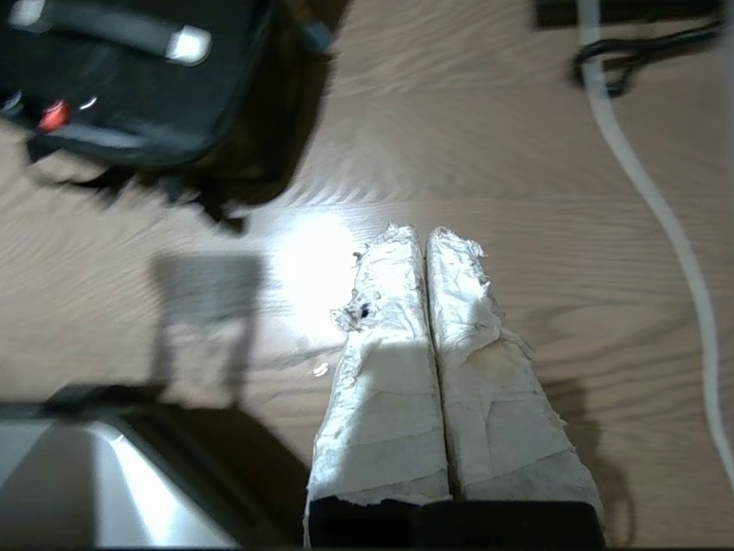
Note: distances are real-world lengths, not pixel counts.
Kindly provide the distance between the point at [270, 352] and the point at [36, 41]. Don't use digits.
forty centimetres
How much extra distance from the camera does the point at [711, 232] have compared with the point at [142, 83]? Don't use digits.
eight centimetres
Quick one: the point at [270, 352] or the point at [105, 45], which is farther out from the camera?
the point at [270, 352]
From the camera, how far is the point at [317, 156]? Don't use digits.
sixty-six centimetres
